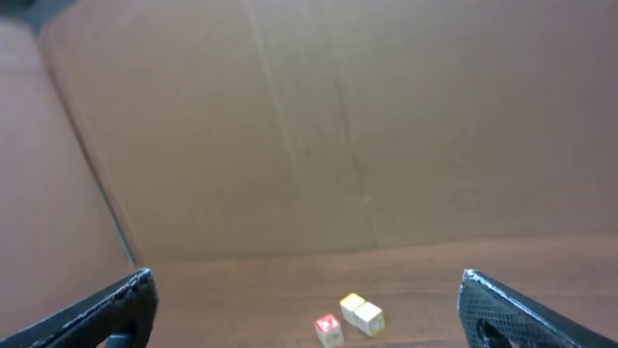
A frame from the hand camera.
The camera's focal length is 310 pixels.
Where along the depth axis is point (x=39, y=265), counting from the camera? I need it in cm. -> Roughly 83.5 centimetres from the viewpoint.
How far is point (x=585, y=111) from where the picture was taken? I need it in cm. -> 48.5 centimetres or so.
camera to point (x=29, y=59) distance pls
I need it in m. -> Point (x=29, y=59) sits about 0.859 metres away.
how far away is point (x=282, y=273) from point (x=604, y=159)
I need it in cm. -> Around 61.8 centimetres.
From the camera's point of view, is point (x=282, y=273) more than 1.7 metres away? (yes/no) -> No.
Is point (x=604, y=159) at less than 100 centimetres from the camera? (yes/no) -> Yes.
